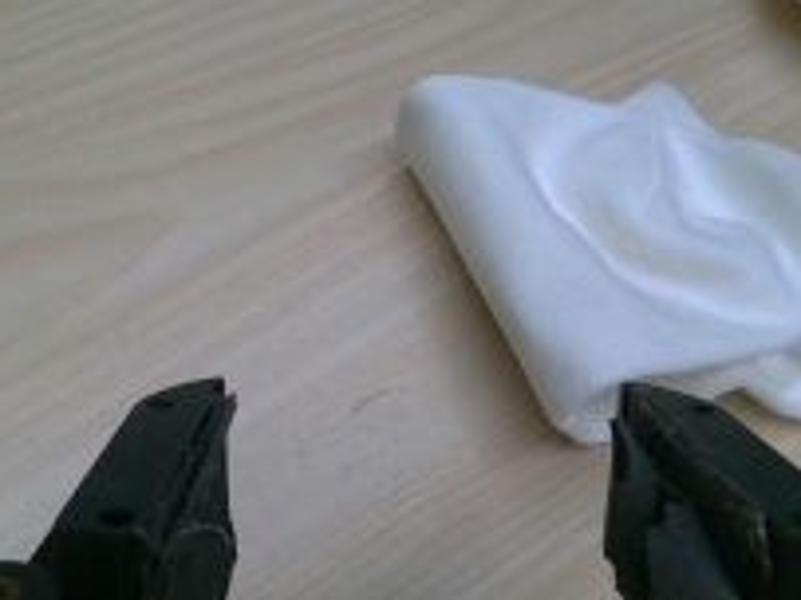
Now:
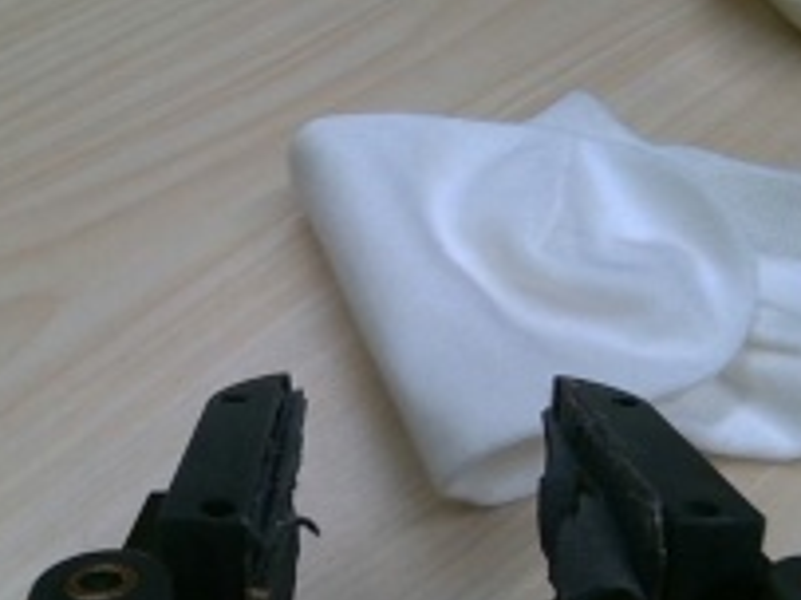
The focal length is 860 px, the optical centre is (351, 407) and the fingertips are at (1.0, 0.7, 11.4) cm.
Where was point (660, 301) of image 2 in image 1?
[749, 272]
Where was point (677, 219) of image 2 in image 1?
[758, 202]
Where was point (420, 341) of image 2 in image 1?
[538, 283]
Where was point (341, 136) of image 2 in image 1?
[455, 93]
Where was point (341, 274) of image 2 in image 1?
[450, 220]
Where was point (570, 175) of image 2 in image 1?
[662, 154]
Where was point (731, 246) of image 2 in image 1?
out of view
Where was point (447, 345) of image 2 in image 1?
[566, 288]
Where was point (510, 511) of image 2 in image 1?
[605, 452]
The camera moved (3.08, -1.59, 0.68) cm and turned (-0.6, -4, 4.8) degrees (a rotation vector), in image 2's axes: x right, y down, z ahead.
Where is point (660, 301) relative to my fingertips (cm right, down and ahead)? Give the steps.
Match in image 1: (749, 272)
Lens distortion: small
Corrected for the turn = (749, 272) rotated by (0.6, 4, -4.8) degrees = (811, 221)
Parallax in x = 811 − 660 = 151 px
Pixels from centre = 811 − 351 = 460 px
Depth = (focal length × move right − pixels from centre × move ahead) / parallax = (860 × 3.08 − 460 × 0.68) / 151 = (2648.8 − 312.8) / 151 = 2336 / 151 = 15.5 cm
Right of the camera = (x − centre x) × depth / focal length = (660 − 351) × 15.5 / 860 = 5.6 cm
Down from the camera = (y − centre y) × depth / focal length = (301 − 407) × 15.5 / 860 = -1.9 cm
From the fingertips = (right, down, depth) − fingertips = (5.6, -1.9, 15.5) − (1.0, 0.7, 11.4) = (4.6, -2.6, 4.1) cm
If I closed now, would that point be between the fingertips? no
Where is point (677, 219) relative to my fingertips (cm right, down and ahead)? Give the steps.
Match in image 1: (758, 202)
Lens distortion: small
Corrected for the turn = (758, 202) rotated by (0.6, 4, -4.8) degrees = (815, 148)
Parallax in x = 815 − 677 = 138 px
Pixels from centre = 815 − 351 = 464 px
Depth = (focal length × move right − pixels from centre × move ahead) / parallax = (860 × 3.08 − 464 × 0.68) / 138 = (2648.8 − 315.52) / 138 = 2333.28 / 138 = 16.9 cm
Right of the camera = (x − centre x) × depth / focal length = (677 − 351) × 16.9 / 860 = 6.4 cm
Down from the camera = (y − centre y) × depth / focal length = (219 − 407) × 16.9 / 860 = -3.7 cm
From the fingertips = (right, down, depth) − fingertips = (6.4, -3.7, 16.9) − (1.0, 0.7, 11.4) = (5.4, -4.4, 5.5) cm
If I closed now, would that point be between the fingertips? no
